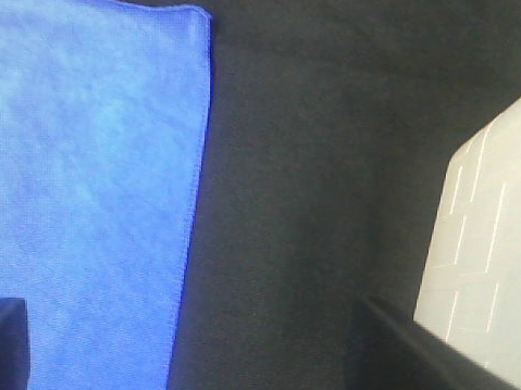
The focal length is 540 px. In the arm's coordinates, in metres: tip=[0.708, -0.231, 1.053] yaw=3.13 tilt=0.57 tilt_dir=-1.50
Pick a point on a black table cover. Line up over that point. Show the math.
Black table cover: pixel (307, 171)
Going straight down, the gripper lands at: (198, 313)
Error right in the image: about 0.086 m
Error up in the image: about 0.109 m
Image right, in the arm's axes = (cos(yaw), sin(yaw)) = (cos(3.13), sin(3.13)) = (-1.000, 0.012)
Image up, in the arm's axes = (-sin(yaw), cos(yaw)) = (-0.012, -1.000)
Move = error right * image right + error up * image up = 0.086 * (-1.000, 0.012) + 0.109 * (-0.012, -1.000) = (-0.087, -0.108) m
New position = tip + move = (0.708, -0.231) + (-0.087, -0.108) = (0.621, -0.339) m
Length of the move = sqrt((-0.087)^2 + (-0.108)^2) = 0.139 m
Already lined up (within 0.02 m)? 0.139 >= 0.02, so no
